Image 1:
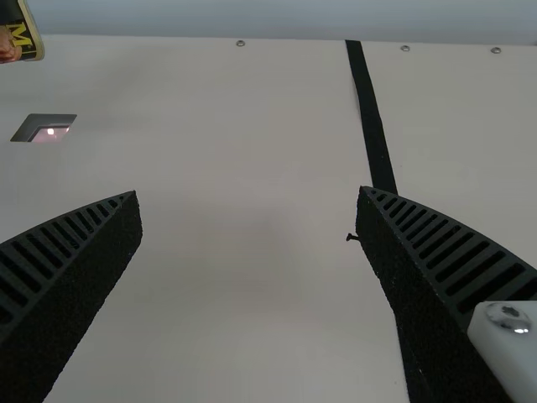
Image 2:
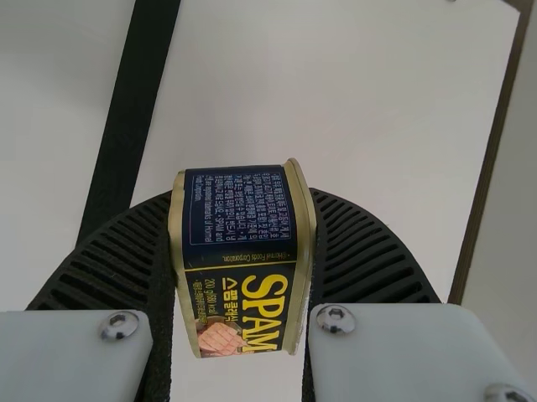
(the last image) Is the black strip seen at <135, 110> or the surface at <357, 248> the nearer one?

the surface at <357, 248>

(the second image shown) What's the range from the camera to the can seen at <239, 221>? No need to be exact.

102mm

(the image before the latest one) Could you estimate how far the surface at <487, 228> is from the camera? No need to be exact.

312mm

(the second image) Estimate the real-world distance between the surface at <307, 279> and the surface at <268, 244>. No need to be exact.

20mm

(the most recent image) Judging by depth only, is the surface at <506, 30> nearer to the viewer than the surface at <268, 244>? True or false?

false

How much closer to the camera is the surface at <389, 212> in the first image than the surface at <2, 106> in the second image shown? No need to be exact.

74mm

